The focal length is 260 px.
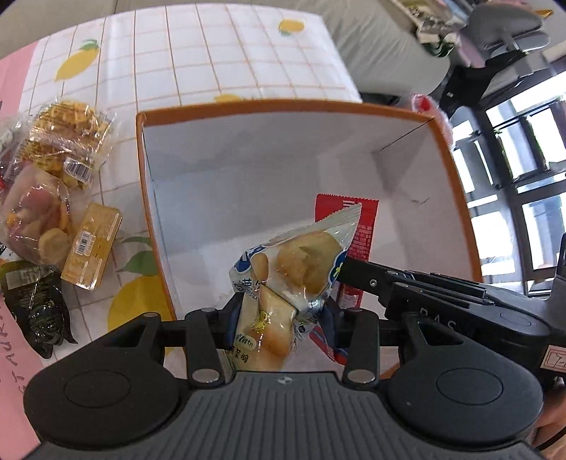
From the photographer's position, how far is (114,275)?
19.9 cm

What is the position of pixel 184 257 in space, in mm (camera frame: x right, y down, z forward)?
(-90, 19, 226)

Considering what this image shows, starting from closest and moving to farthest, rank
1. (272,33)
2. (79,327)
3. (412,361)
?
(412,361) → (79,327) → (272,33)

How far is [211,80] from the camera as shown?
26.6cm

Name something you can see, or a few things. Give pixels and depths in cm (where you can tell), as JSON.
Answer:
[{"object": "dark green packet", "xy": [39, 304]}, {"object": "orange-rimmed box", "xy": [421, 177], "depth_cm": 28.4}, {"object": "lemon-print tablecloth", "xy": [230, 53], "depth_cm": 28.3}, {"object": "small yellow packet", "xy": [92, 248], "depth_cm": 16.4}]

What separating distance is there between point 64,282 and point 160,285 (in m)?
0.10

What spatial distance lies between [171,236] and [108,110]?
161 millimetres

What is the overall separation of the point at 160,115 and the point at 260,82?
0.681 feet

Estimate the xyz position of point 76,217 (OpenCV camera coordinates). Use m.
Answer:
(-0.170, -0.015, 0.166)

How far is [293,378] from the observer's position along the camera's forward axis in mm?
60

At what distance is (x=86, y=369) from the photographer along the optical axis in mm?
51

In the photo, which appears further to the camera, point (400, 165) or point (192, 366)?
point (400, 165)

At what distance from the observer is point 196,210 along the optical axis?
0.24m

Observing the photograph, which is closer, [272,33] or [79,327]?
[79,327]

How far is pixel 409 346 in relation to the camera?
7.6 centimetres

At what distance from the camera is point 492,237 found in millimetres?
1532

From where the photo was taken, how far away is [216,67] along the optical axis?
0.27m
